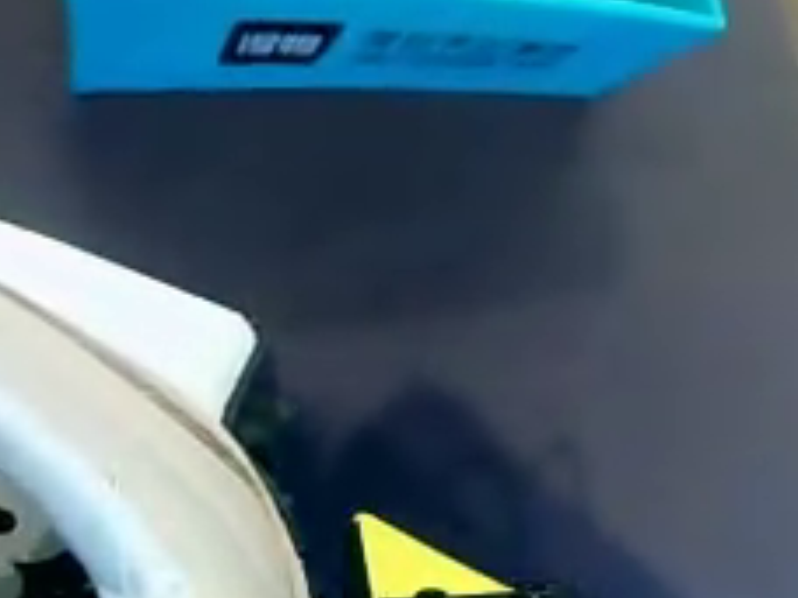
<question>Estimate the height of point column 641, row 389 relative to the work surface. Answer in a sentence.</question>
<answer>Its height is 0.00 m.</answer>
